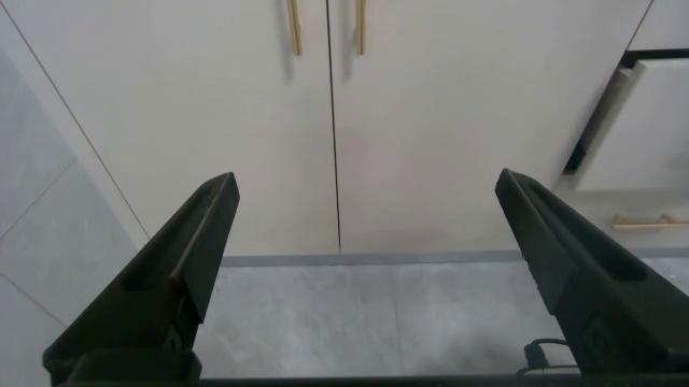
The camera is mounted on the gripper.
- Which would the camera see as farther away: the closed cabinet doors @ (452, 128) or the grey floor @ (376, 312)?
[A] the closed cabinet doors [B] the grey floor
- [B] the grey floor
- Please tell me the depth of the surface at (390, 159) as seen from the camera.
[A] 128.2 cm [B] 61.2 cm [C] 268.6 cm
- [B] 61.2 cm
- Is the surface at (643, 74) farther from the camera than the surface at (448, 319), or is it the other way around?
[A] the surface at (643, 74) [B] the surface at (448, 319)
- [B] the surface at (448, 319)
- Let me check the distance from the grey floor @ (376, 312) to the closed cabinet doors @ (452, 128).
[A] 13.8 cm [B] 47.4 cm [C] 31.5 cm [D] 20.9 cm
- [B] 47.4 cm
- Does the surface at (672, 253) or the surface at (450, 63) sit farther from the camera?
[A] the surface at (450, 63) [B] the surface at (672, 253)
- [B] the surface at (672, 253)
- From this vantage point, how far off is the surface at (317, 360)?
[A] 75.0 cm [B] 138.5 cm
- [A] 75.0 cm
